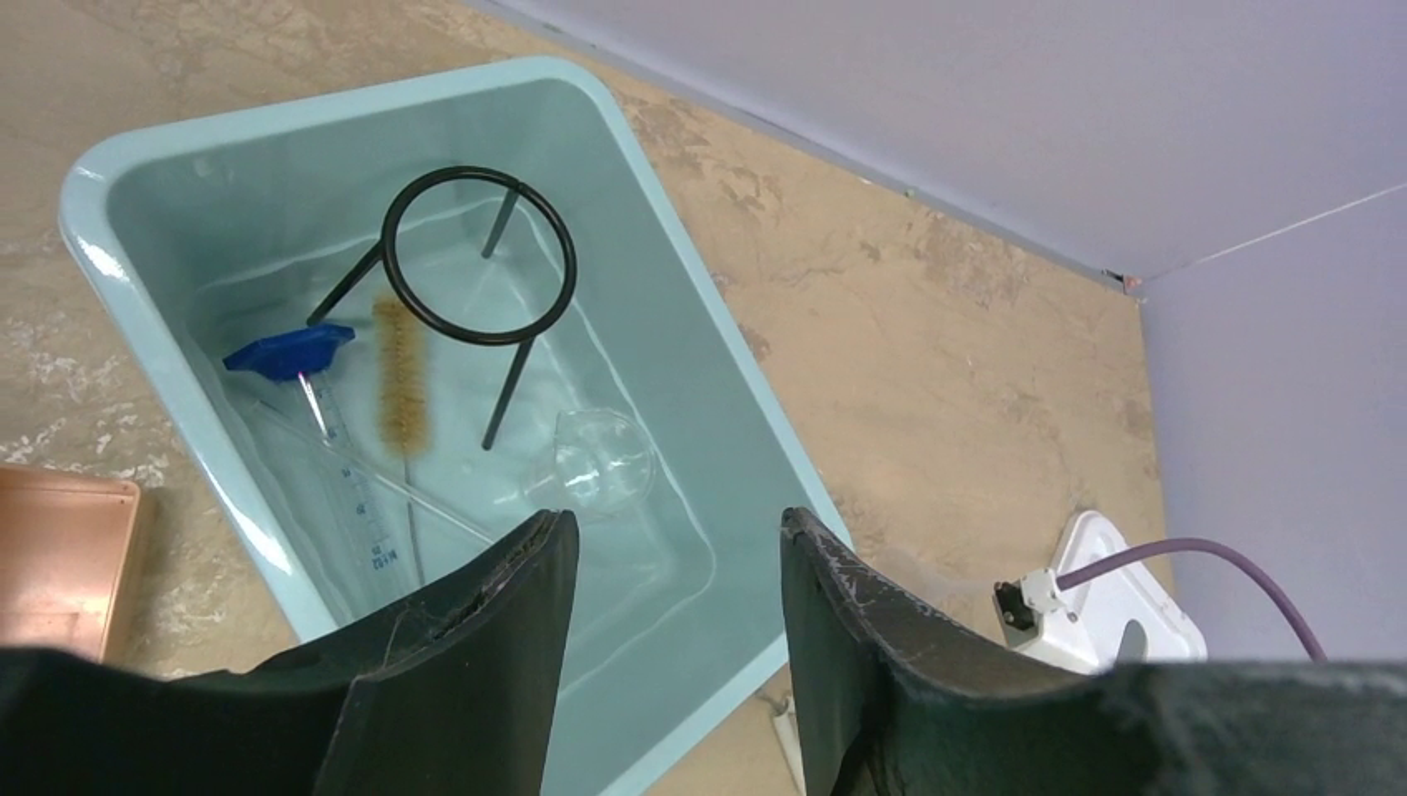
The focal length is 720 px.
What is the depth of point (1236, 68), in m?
0.516
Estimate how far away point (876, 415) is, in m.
0.570
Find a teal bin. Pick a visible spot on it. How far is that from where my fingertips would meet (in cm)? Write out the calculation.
Where the fingertips would meet: pixel (676, 525), depth ≈ 14.8 cm
Teal bin: pixel (221, 208), depth ≈ 27.6 cm
Ahead = object depth - fingertip depth = 27.6 - 14.8 = 12.8 cm
Right of the fingertips ≈ -18.5 cm
Down from the fingertips ≈ -10.2 cm
Distance = √(ahead² + right² + down²) = √(12.8² + (-18.5)² + (-10.2)²) = 24.7 cm
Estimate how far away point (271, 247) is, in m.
0.324
